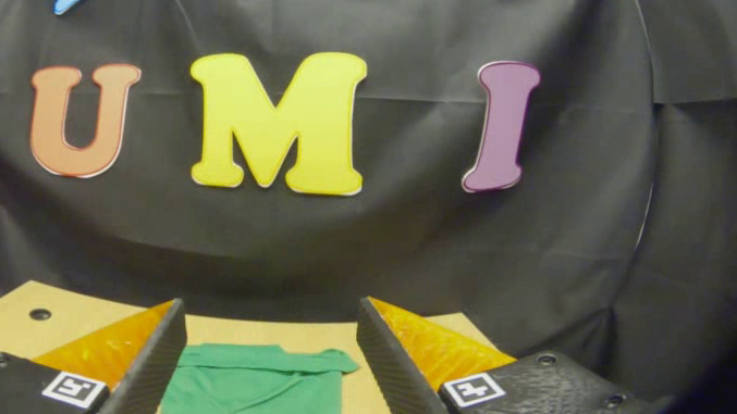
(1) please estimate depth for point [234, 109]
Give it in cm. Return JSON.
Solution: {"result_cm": 62.7}
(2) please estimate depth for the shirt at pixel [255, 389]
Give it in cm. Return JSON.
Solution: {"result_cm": 49.5}
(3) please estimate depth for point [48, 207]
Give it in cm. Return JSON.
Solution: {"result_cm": 58.2}
